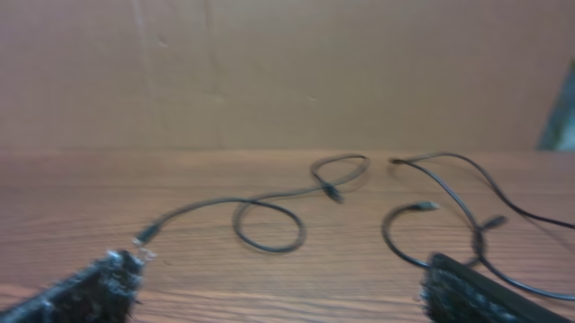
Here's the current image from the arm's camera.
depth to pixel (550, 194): 45.2 cm.
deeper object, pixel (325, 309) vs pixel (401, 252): Pixel (401, 252).
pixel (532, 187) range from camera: 47.3 cm.
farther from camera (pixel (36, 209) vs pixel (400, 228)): Pixel (36, 209).
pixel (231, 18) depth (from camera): 54.0 cm.
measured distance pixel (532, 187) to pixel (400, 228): 26.8 cm.
